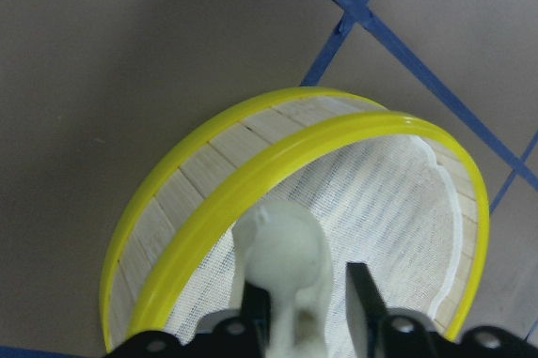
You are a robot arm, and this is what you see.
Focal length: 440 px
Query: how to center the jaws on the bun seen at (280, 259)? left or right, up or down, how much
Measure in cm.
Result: Left 1.0 cm, up 1.6 cm
